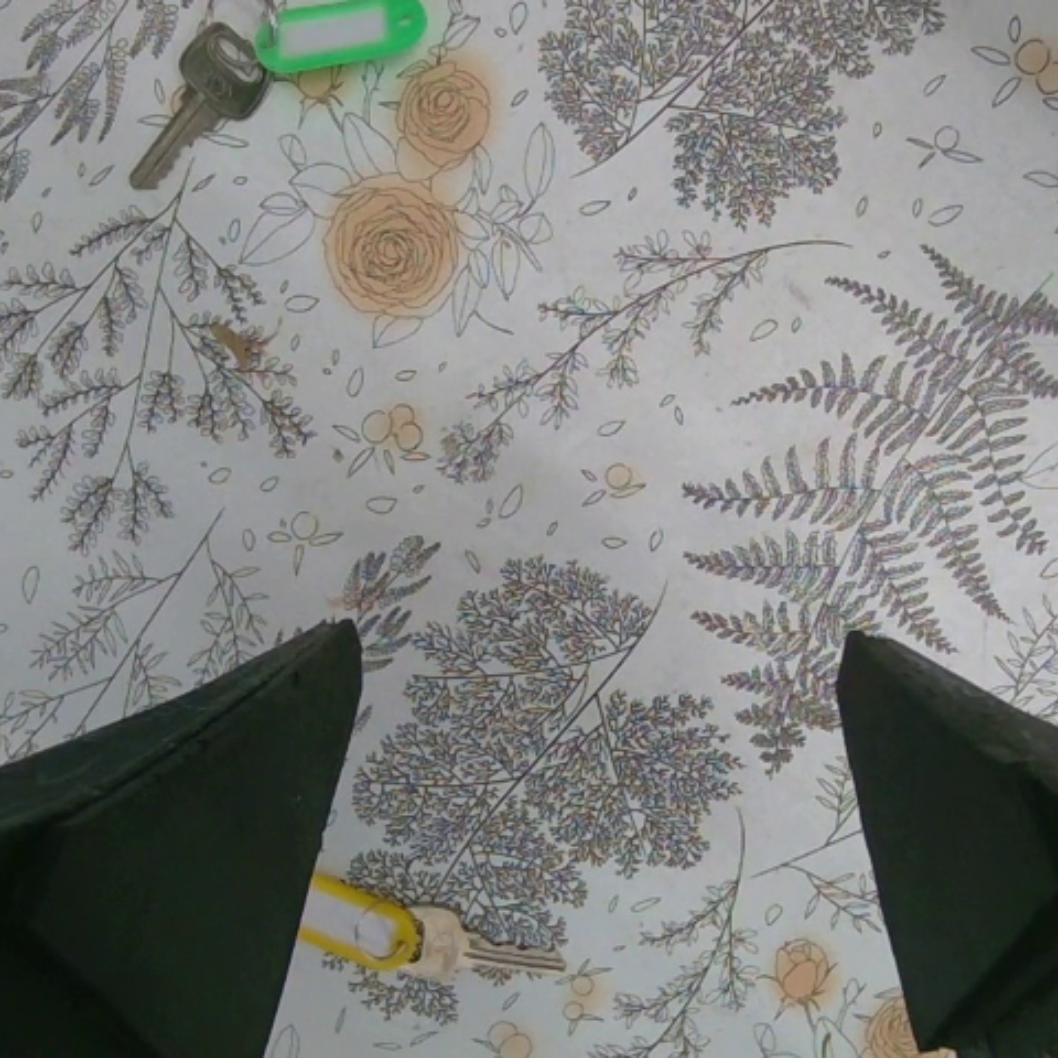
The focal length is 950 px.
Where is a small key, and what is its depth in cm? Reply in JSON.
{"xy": [455, 948], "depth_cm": 29.3}
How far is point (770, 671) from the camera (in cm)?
28.1
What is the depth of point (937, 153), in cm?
26.4
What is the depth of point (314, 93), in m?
0.270
